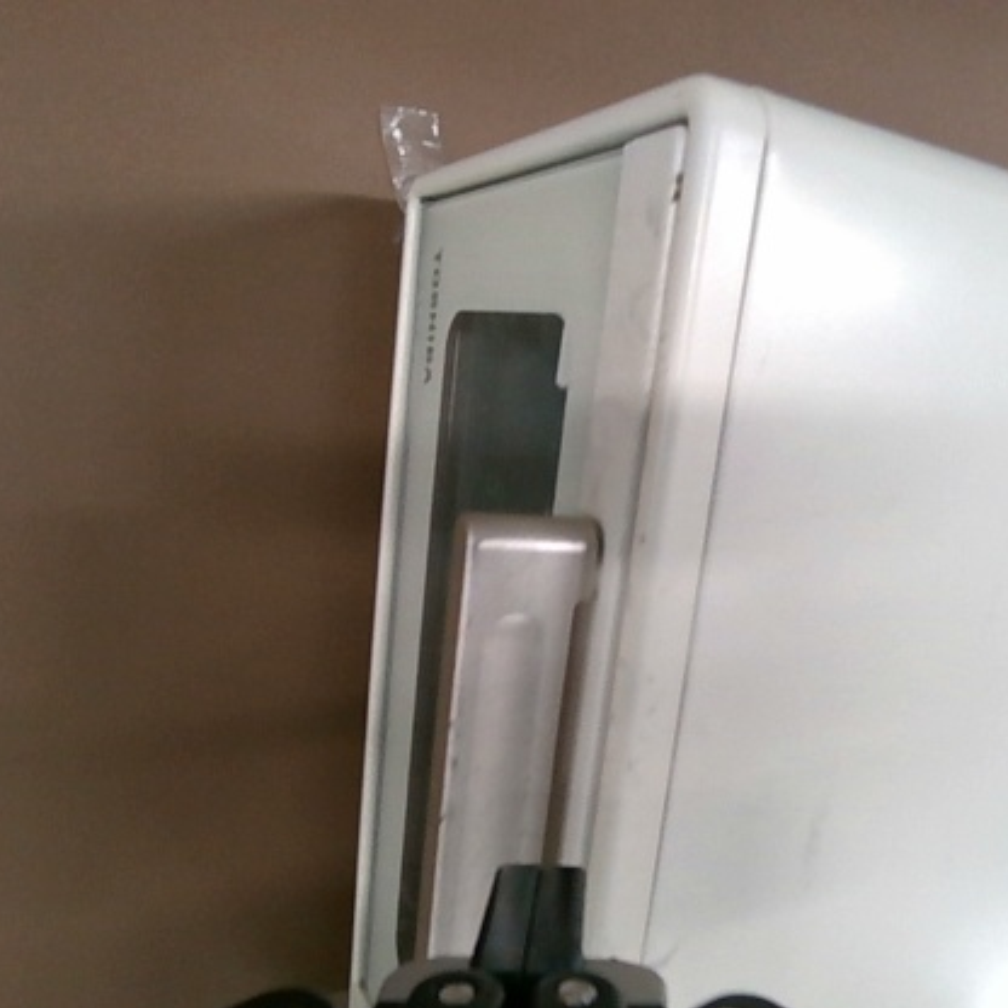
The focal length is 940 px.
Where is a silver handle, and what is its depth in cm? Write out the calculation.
Location: (522, 575)
Endpoints: (437, 730), (557, 743)
Size in pixels = √((557 − 437)² + (743 − 730)²) = 121 px
Real size ≈ 2.4 cm
Depth = focal length × real size ÷ size in pixels = 940 × 2.4 ÷ 121 = 18.6 cm
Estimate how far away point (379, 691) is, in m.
0.35
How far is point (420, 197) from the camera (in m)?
0.30
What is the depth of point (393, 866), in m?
0.34
